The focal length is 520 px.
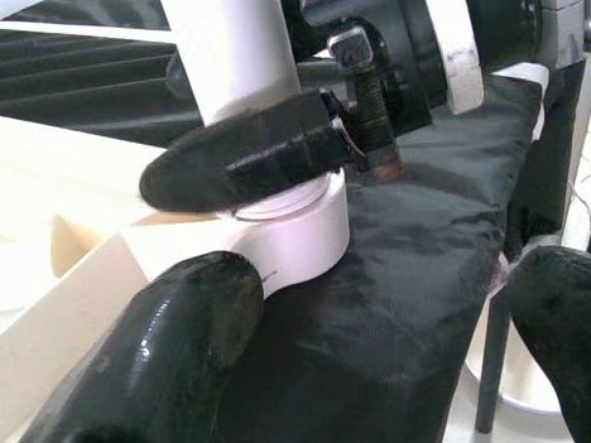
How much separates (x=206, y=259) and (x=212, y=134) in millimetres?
73

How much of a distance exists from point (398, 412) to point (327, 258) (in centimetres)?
7.7

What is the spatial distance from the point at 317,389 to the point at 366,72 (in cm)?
10.7

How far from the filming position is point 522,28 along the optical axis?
0.143 m

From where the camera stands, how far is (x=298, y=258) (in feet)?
0.698

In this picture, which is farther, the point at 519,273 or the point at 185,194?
the point at 185,194

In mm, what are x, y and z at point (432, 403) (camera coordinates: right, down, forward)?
(46, 61, 166)

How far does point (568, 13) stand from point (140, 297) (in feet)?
0.446

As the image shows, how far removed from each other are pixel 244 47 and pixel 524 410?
84.6cm

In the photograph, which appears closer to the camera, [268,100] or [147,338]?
[147,338]

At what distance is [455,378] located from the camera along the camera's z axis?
0.572ft

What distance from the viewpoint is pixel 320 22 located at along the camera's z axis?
0.151 m

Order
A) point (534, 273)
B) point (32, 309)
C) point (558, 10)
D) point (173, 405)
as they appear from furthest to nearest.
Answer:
point (32, 309) → point (558, 10) → point (534, 273) → point (173, 405)

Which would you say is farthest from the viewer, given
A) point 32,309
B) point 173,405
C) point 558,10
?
point 32,309

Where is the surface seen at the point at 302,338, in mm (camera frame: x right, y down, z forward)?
(3, 46, 199)

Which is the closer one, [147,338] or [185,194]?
[147,338]

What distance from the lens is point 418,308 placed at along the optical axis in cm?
19.9

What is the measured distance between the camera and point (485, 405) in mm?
774

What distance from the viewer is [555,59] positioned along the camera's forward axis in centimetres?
14.9

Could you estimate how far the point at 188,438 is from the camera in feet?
0.220

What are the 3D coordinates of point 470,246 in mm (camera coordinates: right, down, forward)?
(77, 11, 220)

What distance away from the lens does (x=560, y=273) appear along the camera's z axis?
0.264 ft

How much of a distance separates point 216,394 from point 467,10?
122 millimetres
